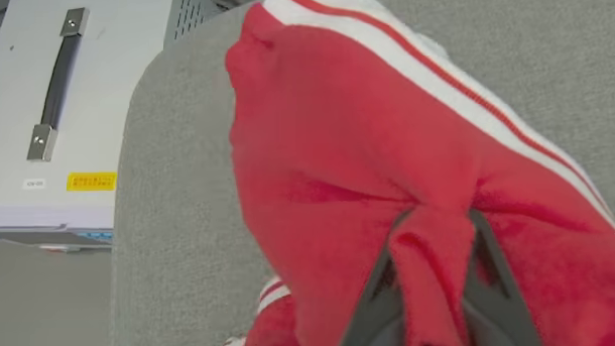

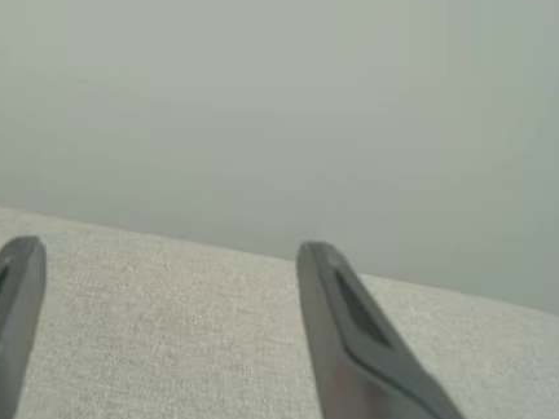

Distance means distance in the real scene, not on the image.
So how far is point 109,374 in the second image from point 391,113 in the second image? Just about 39.9 centimeters.
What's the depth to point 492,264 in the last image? Looks like 69.6 centimeters.
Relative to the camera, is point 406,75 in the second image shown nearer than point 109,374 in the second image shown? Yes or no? no
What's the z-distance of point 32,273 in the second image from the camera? That's 9.5 centimeters.
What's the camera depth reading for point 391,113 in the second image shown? I'd say 61.0 centimeters.
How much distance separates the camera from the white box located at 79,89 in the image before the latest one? I'd estimate 65.0 centimeters.
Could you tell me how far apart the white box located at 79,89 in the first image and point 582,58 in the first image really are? It's about 58.0 centimeters.
